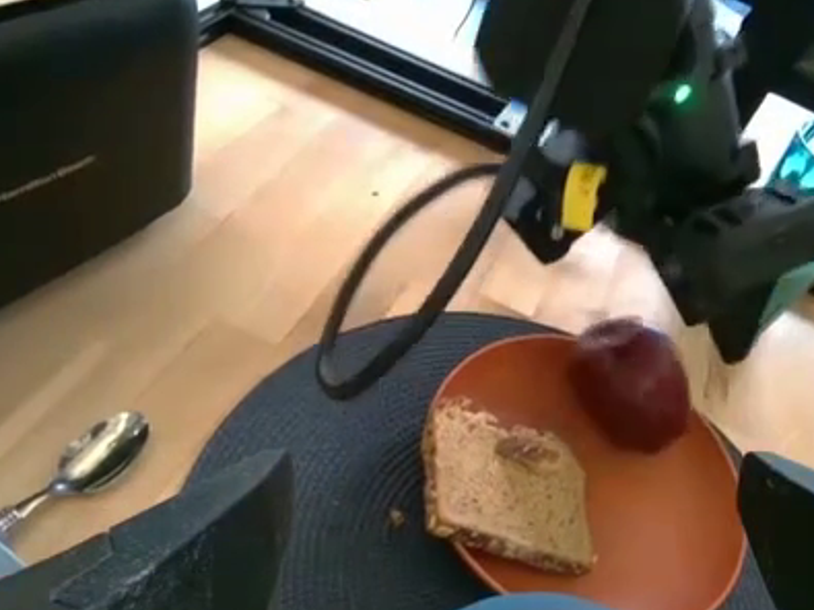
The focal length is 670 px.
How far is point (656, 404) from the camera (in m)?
0.382
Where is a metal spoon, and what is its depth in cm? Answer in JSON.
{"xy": [85, 466], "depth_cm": 33.4}
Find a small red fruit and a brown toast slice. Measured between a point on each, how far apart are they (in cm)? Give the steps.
Small red fruit: at (631, 382), depth: about 38.5 cm
Brown toast slice: at (507, 489), depth: about 36.7 cm
Offset across the image: about 9.3 cm
Depth offset = 38.5 - 36.7 = 1.8 cm
Straight-line distance = sqrt(offset across the image^2 + depth offset^2) = sqrt(9.3^2 + 1.8^2) = 9.5 cm
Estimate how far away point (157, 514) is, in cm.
8.0
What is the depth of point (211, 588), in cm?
7.9
